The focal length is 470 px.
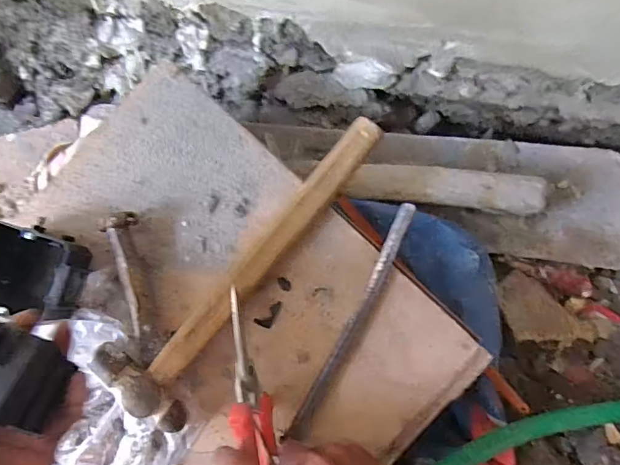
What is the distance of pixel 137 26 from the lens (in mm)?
470

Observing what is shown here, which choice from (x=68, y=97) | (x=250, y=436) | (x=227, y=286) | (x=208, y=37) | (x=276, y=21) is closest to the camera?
(x=250, y=436)

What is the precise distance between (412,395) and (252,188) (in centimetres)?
20.8

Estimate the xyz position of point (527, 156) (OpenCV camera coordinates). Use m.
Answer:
(0.220, -0.076, 0.509)

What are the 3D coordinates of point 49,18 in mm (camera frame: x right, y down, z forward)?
(-269, -220, 475)

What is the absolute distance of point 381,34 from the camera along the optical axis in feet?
1.38

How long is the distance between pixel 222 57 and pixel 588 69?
0.33m

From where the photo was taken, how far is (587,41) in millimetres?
397

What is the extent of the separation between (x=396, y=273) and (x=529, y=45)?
0.707 feet

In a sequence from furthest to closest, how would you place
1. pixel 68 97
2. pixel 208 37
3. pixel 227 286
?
pixel 68 97, pixel 208 37, pixel 227 286

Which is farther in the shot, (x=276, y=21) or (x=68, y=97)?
(x=68, y=97)

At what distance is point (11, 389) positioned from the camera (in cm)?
22.0

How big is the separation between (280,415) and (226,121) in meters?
0.24

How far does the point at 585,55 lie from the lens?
41.2 cm

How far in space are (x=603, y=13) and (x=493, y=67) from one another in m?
0.09

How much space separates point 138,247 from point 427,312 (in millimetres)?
238

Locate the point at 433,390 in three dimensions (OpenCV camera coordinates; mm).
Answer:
(96, 125, 378)

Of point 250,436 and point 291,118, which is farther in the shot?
point 291,118

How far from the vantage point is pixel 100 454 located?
0.36m

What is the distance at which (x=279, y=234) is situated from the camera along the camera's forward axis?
0.37 m

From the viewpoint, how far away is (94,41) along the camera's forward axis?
48.7 cm

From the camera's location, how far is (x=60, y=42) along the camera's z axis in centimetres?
49.9

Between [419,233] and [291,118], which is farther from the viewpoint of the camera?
[291,118]
